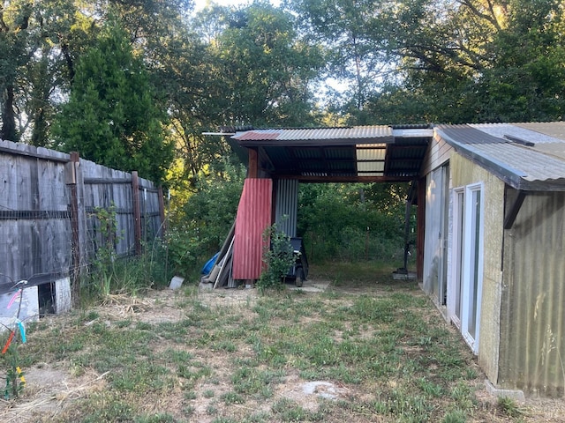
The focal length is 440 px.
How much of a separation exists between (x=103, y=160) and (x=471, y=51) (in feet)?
39.7

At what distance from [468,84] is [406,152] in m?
6.10

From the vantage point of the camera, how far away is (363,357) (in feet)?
13.4

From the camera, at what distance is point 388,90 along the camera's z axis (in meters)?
15.2

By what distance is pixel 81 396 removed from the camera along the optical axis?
3154 millimetres

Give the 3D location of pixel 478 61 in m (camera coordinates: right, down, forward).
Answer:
(6.36, -4.88, 14.29)

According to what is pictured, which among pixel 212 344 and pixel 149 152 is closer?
pixel 212 344

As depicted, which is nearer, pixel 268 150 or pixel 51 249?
pixel 51 249

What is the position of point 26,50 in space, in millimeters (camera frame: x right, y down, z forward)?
(-7204, -4526, 12391)

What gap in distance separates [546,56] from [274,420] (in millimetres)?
13092

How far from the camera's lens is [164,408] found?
9.84ft

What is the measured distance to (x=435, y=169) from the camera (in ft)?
23.4

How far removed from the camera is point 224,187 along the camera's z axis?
1024cm

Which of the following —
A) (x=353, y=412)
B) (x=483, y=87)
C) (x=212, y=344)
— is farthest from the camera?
(x=483, y=87)

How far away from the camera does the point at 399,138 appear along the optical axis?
7637 millimetres

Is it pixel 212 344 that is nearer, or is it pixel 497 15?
pixel 212 344

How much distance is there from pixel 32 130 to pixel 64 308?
1274 centimetres

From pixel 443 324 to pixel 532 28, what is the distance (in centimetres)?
1085

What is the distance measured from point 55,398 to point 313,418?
183 cm

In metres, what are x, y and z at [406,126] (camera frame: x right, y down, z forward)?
(2.11, -1.45, 7.49)

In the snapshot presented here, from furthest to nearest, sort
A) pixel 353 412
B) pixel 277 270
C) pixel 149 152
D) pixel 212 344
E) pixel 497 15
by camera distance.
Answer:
pixel 497 15
pixel 149 152
pixel 277 270
pixel 212 344
pixel 353 412

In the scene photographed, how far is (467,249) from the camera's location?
4602mm

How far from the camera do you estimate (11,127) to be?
14227mm
